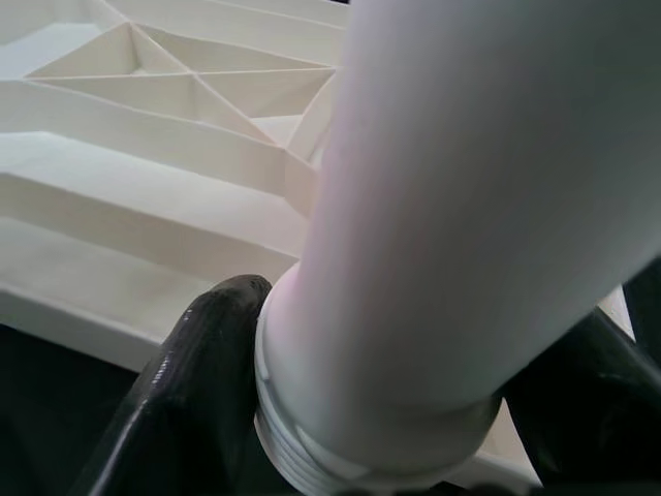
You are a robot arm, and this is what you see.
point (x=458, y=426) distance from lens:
6.5 cm
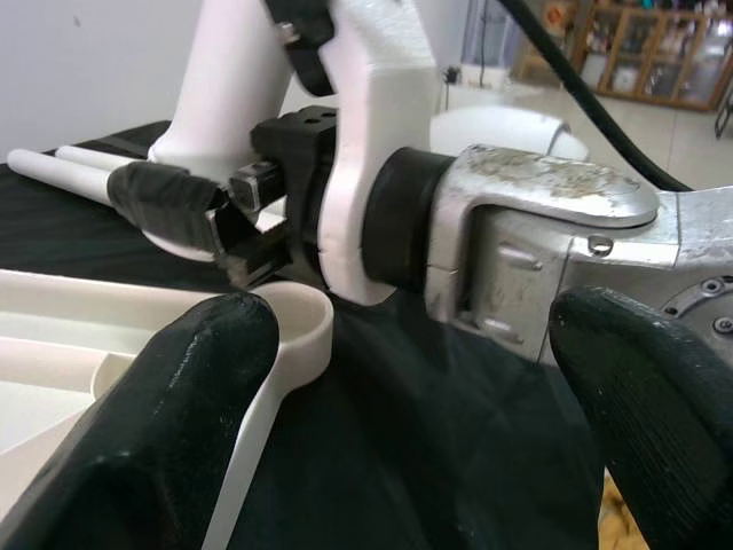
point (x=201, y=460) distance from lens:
6.6 cm
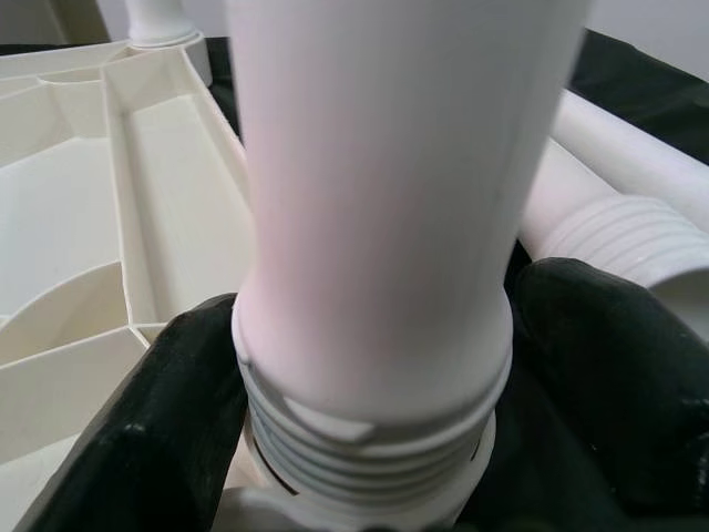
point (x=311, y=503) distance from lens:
6.9 cm
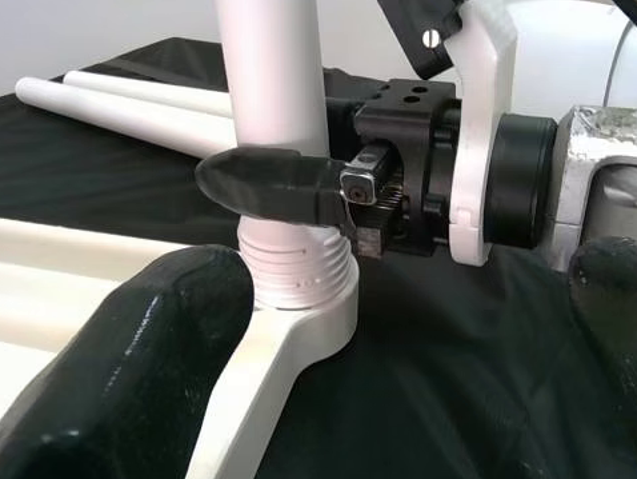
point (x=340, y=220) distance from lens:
18.2 cm
